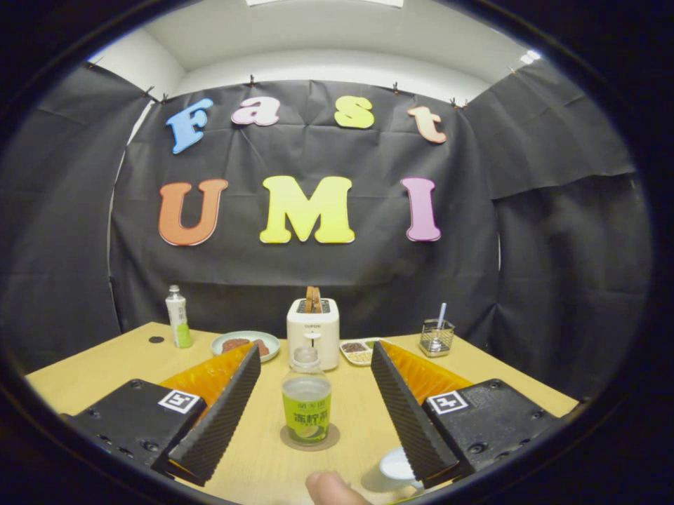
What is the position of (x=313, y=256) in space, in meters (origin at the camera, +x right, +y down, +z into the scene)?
(-0.080, 0.015, 0.775)

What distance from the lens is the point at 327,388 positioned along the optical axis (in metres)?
0.223

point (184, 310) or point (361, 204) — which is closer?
point (184, 310)

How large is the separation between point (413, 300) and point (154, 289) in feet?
3.323

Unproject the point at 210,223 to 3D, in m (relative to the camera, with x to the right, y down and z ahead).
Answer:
(-0.461, -0.126, 0.731)

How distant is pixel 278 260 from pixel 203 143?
0.693m

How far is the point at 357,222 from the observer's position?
2.651 feet

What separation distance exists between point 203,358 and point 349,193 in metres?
0.784

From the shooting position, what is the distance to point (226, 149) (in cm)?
76.5

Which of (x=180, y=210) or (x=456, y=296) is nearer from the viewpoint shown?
(x=180, y=210)

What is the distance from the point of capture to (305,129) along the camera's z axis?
823 millimetres

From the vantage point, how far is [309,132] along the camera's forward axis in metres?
0.824

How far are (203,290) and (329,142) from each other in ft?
2.712

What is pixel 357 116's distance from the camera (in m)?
0.850

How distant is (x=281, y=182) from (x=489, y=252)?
3.115 feet

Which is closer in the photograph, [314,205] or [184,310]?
[184,310]

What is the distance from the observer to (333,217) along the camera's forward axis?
80.0 cm

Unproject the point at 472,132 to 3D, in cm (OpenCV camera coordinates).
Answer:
(76.7, -76.0, 89.3)

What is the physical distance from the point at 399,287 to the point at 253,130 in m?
0.945

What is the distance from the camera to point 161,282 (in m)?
0.667

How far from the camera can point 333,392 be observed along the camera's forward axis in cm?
37.8
